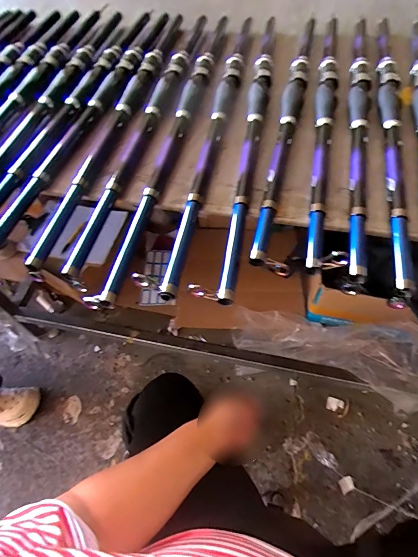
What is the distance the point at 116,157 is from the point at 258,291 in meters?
0.766

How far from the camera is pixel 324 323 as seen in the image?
1.037 meters

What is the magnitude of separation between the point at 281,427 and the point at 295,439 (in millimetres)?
54

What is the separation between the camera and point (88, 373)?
3.849 feet

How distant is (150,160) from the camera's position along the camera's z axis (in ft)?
1.622

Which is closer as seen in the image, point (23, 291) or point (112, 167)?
point (112, 167)

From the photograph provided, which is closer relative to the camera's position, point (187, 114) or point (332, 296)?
point (187, 114)

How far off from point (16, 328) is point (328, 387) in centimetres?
112.5

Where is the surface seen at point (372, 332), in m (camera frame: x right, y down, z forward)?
(0.459, 0.153, 0.961)

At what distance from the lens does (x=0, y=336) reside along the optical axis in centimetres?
126.1

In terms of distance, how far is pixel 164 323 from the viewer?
4.280 ft

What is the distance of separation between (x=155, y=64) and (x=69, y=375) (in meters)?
0.985

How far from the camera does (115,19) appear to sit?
0.742m

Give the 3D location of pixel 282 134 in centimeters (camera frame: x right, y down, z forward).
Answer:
(10.3, -20.2, 47.9)

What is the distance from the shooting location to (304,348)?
1.027 meters

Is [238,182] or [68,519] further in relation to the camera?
[238,182]

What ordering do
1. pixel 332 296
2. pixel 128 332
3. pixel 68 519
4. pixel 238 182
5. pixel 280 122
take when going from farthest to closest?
pixel 128 332 > pixel 332 296 > pixel 280 122 > pixel 238 182 > pixel 68 519

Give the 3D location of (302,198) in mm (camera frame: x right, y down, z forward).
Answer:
(118, -101, 434)

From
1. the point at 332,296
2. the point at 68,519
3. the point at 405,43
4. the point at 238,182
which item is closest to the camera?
the point at 68,519

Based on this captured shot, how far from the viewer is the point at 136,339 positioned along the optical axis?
3.380 feet

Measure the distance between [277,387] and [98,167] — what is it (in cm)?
89.5

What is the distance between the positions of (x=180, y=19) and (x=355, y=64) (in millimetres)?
386

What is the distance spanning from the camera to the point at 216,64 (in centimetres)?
63.3
